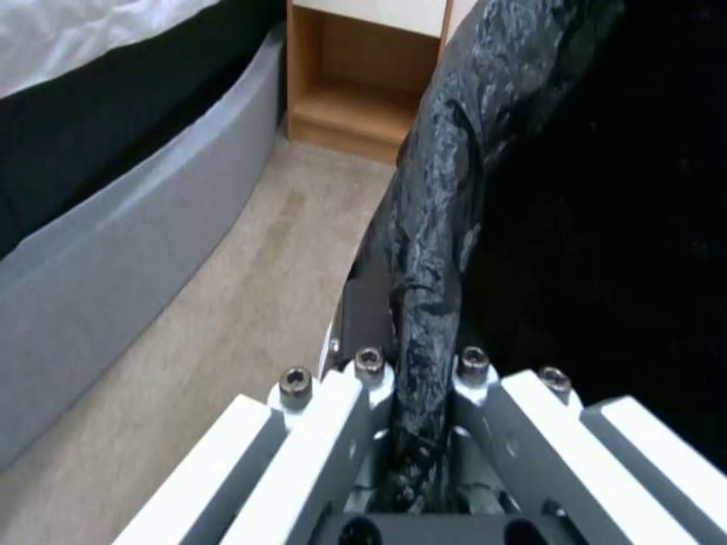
Input: Ranking the surface at (x=266, y=132) and the surface at (x=27, y=498) by distance from the camera, which comes out farther? Tell me briefly.
Output: Farther: the surface at (x=266, y=132)
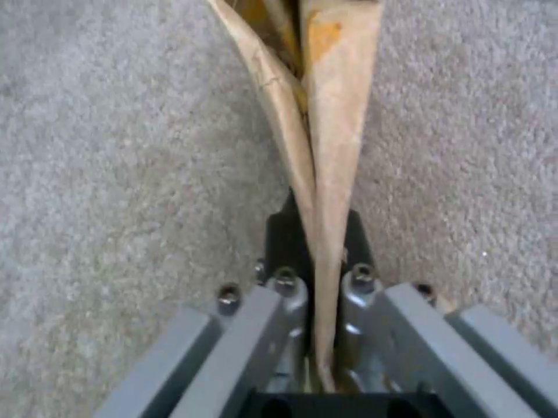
Input: Ranking the surface at (x=334, y=221) and the surface at (x=218, y=116) by distance from the camera, which comes out farther? Tell me briefly.
Output: Farther: the surface at (x=218, y=116)
